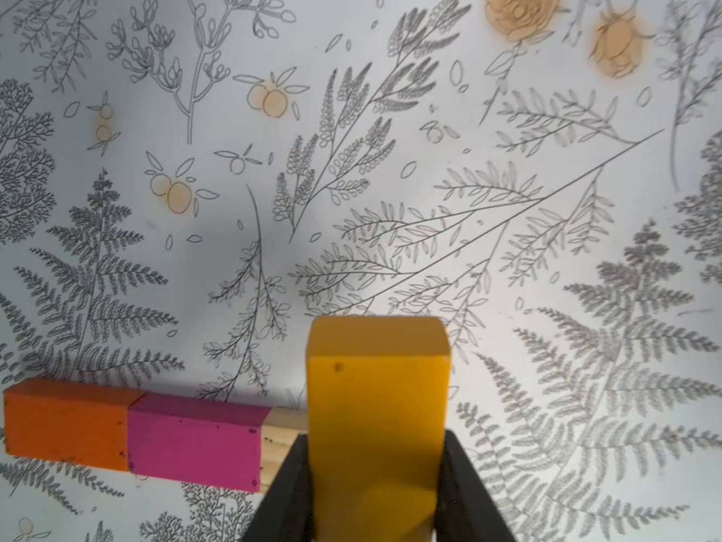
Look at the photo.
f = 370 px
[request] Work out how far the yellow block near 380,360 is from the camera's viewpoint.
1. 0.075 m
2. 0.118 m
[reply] 1
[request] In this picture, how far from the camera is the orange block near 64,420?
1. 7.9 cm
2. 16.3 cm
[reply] 2
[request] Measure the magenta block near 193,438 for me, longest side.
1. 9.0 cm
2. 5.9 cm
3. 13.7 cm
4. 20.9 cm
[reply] 2
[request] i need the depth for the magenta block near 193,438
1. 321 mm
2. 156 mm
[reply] 2
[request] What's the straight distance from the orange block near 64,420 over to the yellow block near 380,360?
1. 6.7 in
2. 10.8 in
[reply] 1
